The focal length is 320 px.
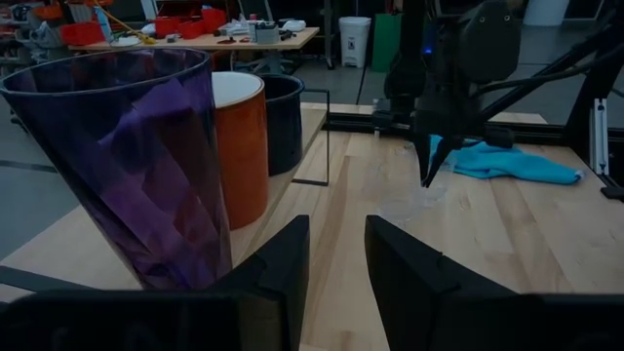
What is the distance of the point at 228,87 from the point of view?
25.3 centimetres

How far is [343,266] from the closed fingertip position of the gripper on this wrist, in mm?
350

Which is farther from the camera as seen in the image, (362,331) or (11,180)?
(11,180)

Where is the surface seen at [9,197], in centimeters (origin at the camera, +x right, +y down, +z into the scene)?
(-210.1, 13.2, 215.2)

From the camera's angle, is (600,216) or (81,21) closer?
(600,216)

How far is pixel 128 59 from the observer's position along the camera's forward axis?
0.20 metres

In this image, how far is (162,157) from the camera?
0.527ft

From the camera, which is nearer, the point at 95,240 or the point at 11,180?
the point at 95,240

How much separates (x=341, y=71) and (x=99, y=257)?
4193 millimetres

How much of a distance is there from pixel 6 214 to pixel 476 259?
2.70m

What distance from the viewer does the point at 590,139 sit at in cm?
64.5

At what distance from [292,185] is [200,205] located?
1.395 feet

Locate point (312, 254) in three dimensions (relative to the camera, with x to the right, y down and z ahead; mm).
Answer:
(-3, 112, 463)

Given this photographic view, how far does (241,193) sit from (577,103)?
76.9cm

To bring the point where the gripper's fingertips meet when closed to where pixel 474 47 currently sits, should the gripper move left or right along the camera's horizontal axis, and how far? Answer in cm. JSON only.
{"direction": "right", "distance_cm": 15.6}

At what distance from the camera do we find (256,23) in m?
2.28

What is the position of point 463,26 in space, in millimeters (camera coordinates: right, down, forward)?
(162, -165, 341)

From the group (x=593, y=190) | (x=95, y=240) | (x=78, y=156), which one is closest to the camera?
(x=78, y=156)

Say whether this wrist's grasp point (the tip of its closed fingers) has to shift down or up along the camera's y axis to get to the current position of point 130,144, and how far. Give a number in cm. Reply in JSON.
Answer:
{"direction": "up", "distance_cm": 3.5}

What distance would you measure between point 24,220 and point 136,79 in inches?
95.75

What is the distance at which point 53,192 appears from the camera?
2197mm

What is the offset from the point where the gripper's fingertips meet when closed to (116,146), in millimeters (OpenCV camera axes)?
(-102, -34, 36)

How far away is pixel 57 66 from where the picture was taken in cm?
17.7

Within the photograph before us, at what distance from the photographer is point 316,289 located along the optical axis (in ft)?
1.36

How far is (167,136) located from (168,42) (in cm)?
271.2

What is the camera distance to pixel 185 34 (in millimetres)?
2533

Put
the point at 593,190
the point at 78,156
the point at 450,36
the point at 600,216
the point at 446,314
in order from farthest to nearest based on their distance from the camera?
the point at 593,190, the point at 600,216, the point at 450,36, the point at 78,156, the point at 446,314
